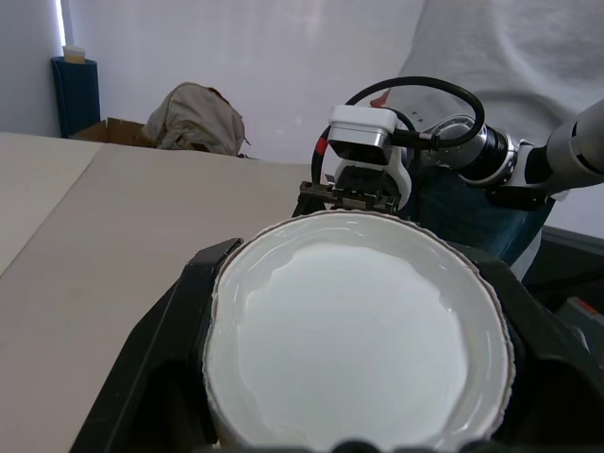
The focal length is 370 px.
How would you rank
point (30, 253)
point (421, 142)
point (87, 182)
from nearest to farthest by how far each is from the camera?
1. point (421, 142)
2. point (30, 253)
3. point (87, 182)

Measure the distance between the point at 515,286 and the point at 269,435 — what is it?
0.05 meters

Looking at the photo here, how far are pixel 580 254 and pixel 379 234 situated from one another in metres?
1.03

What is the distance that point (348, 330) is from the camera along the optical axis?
0.07 m

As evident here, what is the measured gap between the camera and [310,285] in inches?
2.83

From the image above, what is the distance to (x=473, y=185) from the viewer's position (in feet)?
1.34

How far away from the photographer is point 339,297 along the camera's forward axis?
0.07 metres

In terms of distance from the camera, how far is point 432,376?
0.206 ft

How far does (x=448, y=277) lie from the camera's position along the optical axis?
0.07 meters

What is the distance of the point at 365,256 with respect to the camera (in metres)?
0.08

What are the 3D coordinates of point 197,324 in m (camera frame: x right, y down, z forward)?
(-0.018, 0.016, 0.063)

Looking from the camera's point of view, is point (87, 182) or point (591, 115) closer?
point (591, 115)

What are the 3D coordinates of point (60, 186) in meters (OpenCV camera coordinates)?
(-0.334, -0.057, 0.511)

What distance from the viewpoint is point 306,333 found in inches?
2.64

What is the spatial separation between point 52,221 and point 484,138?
1.594 ft

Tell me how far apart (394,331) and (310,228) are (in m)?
0.03

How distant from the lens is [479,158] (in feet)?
1.22

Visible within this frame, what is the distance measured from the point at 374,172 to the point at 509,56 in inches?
15.45

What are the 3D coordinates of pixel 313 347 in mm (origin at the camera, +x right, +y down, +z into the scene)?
(2, 21, 66)

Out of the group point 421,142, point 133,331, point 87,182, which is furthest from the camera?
point 87,182

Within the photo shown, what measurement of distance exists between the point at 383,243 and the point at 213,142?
108.0 centimetres
